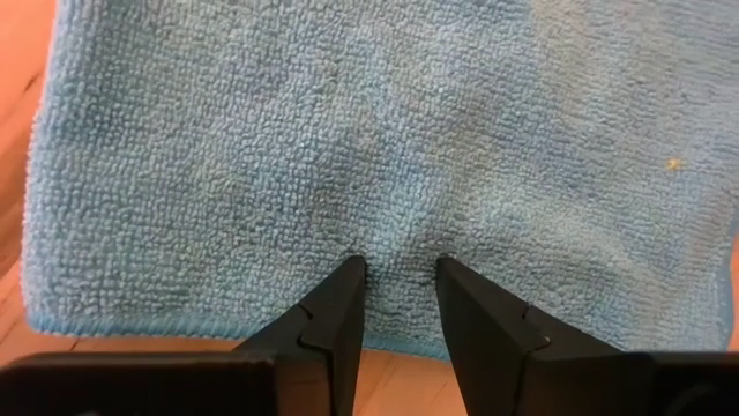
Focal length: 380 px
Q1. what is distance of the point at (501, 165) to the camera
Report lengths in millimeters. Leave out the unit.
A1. 115

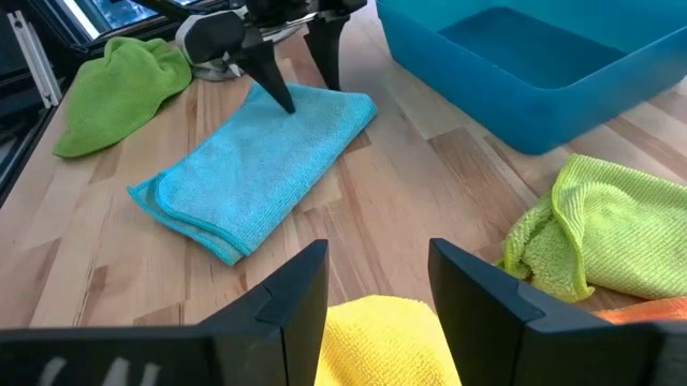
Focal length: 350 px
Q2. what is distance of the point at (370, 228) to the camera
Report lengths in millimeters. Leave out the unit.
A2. 263

